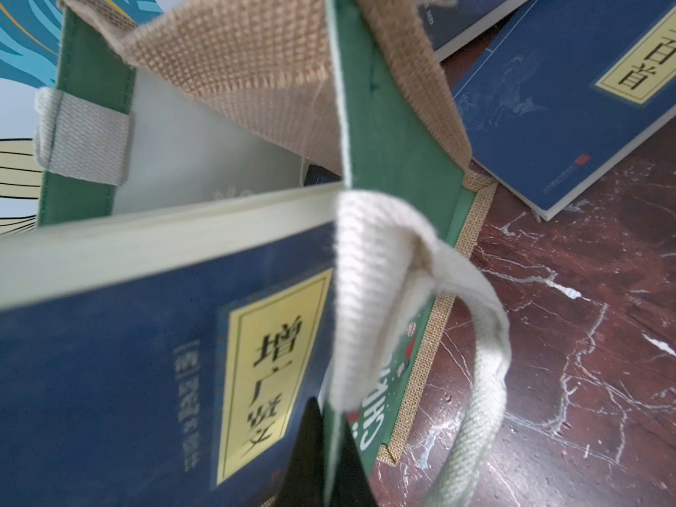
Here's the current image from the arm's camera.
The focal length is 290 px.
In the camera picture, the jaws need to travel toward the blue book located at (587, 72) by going up.
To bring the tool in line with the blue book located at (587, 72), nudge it right.
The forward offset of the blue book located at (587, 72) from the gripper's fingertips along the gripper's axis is 168 mm.
